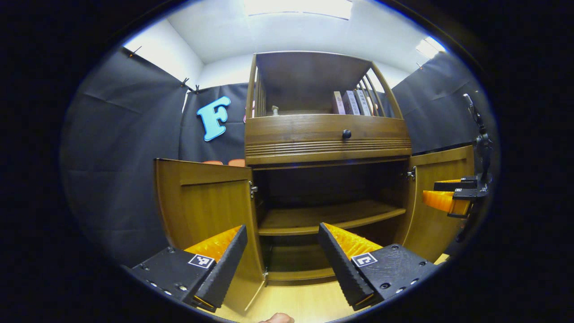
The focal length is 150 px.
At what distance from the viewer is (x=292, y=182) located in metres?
0.632

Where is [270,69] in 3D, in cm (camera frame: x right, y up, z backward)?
(-8.0, 52.9, -56.9)

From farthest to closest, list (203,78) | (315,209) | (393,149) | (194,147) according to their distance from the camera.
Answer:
(203,78), (194,147), (315,209), (393,149)

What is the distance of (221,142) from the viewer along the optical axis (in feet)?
2.421

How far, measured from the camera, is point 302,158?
0.341 metres

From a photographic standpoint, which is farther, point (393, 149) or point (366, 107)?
point (366, 107)

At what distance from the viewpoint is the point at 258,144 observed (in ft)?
1.136

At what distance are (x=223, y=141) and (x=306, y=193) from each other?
1.759 ft

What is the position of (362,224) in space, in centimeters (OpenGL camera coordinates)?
(21.9, -19.8, -33.5)

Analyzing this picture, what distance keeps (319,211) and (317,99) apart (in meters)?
0.711

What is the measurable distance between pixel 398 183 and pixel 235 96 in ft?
3.410

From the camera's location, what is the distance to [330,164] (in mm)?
345

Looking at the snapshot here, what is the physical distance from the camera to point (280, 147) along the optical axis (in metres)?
0.345

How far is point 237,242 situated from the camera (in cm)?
10.4

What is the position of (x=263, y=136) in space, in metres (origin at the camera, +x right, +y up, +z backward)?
(-0.057, 0.077, -0.350)

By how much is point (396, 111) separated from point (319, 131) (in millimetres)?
346

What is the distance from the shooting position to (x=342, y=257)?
2.80 inches

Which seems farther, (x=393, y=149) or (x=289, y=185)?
(x=289, y=185)

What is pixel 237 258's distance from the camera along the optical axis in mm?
95

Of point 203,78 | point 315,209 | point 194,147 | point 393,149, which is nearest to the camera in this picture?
point 393,149

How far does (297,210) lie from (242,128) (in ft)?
1.856

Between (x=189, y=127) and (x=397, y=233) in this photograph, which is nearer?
(x=397, y=233)

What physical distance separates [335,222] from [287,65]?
0.778m
